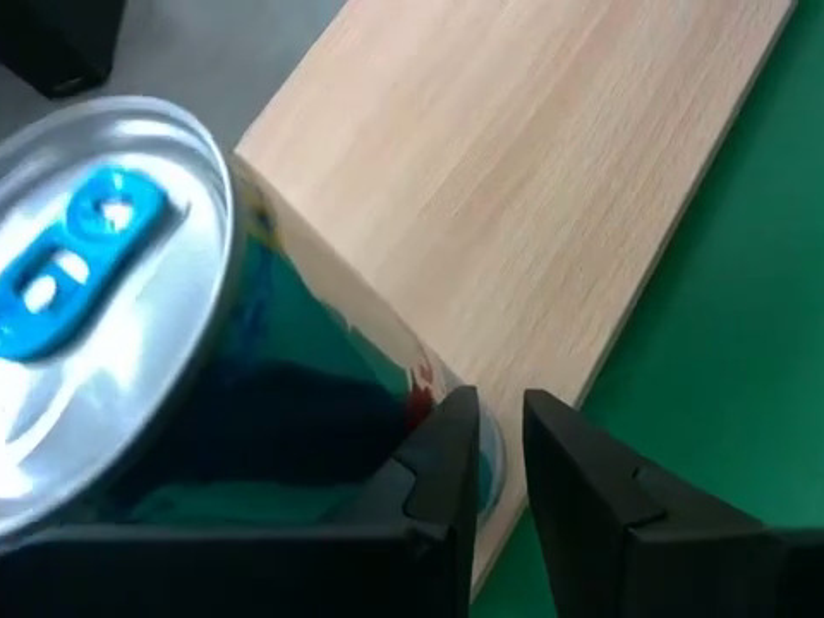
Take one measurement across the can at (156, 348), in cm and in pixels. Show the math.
Actual size ≈ 4.6 cm
Endpoints: (115, 98), (179, 484)
Size in pixels = √((179 − 115)² + (484 − 98)²) = 391 px
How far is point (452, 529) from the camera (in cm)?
5.9
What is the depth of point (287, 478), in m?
0.073
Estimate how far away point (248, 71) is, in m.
1.714
